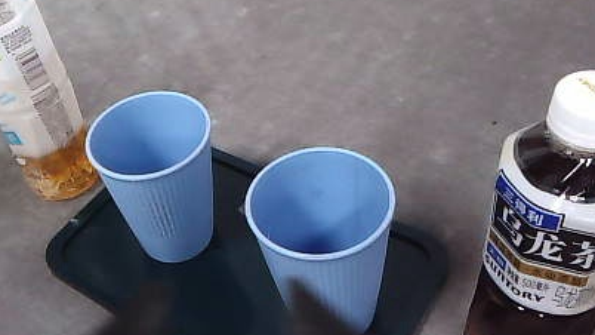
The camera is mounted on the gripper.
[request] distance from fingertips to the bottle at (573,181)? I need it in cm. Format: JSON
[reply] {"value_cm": 20.5}
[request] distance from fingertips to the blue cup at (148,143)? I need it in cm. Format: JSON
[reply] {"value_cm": 35.6}
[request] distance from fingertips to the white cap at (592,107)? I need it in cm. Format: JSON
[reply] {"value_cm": 20.2}
